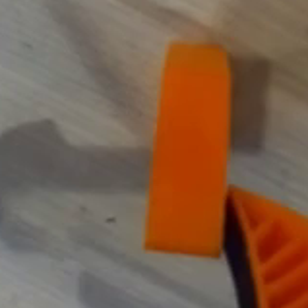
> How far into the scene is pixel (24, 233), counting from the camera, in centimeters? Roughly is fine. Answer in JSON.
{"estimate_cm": 28}
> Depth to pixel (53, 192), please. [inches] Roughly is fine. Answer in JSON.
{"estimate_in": 11}
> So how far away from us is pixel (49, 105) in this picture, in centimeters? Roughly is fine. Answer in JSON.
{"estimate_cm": 26}
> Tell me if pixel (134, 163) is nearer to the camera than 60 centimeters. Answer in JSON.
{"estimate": true}
